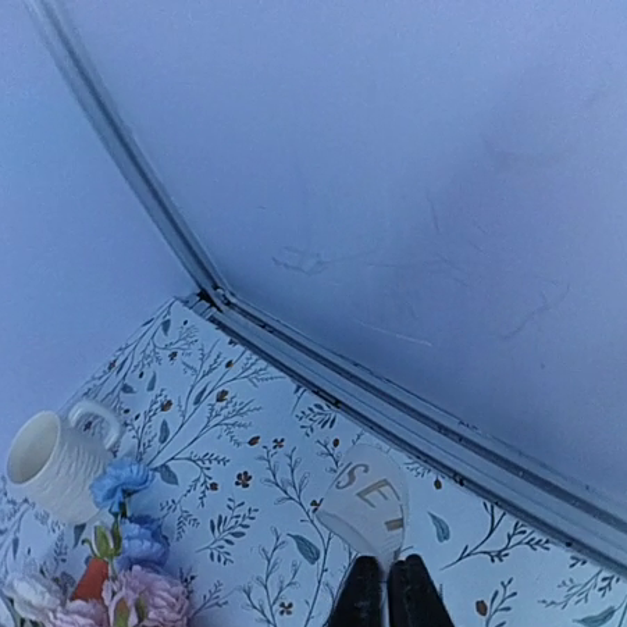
**Would the NumPy slice img[:, :img.shape[1] // 2] include the bouquet? Answer in JSON.**
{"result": "yes"}

**Which side of the gripper, left or right, faces toward the bouquet in the camera image? Answer in JSON.**
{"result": "left"}

